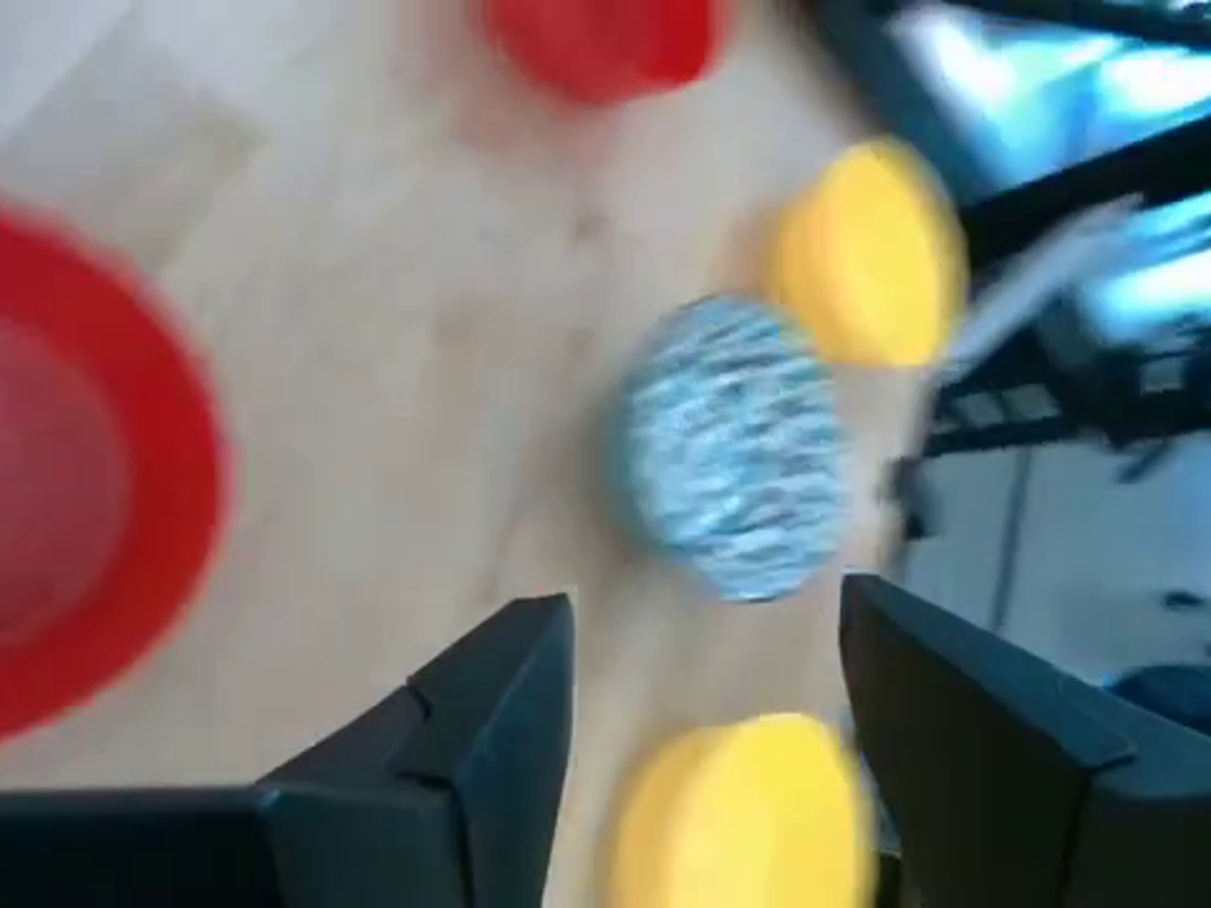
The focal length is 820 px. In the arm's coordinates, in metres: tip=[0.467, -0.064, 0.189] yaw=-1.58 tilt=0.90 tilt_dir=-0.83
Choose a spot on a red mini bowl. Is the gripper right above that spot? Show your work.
Red mini bowl: pixel (21, 462)
Where the gripper would land: (244, 625)
Offset right in the image: about -0.059 m
Offset up in the image: about 0.039 m
Image right, in the arm's axes = (cos(yaw), sin(yaw)) = (cos(-1.58), sin(-1.58)) = (-0.009, -1.000)
Image up, in the arm's axes = (-sin(yaw), cos(yaw)) = (1.000, -0.009)
Move = offset right * image right + offset up * image up = -0.059 * (-0.009, -1.000) + 0.039 * (1.000, -0.009) = (0.040, 0.059) m
Target = tip + move = (0.467, -0.064) + (0.040, 0.059) = (0.507, -0.005) m
Distance to move = sqrt(0.040^2 + 0.059^2) = 0.071 m
Lined up (within 0.02 m)? 0.071 >= 0.02, so no
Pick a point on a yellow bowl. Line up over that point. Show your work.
Yellow bowl: pixel (745, 820)
Where the gripper would land: (244, 625)
Offset right in the image: about 0.214 m
Offset up in the image: about -0.081 m
Image right, in the arm's axes = (cos(yaw), sin(yaw)) = (cos(-1.58), sin(-1.58)) = (-0.009, -1.000)
Image up, in the arm's axes = (-sin(yaw), cos(yaw)) = (1.000, -0.009)
Move = offset right * image right + offset up * image up = 0.214 * (-0.009, -1.000) + (-0.081) * (1.000, -0.009) = (-0.083, -0.213) m
Target = tip + move = (0.467, -0.064) + (-0.083, -0.213) = (0.384, -0.277) m
Distance to move = sqrt((-0.083)^2 + (-0.213)^2) = 0.229 m
Lined up already (within 0.02 m)? 0.229 >= 0.02, so no
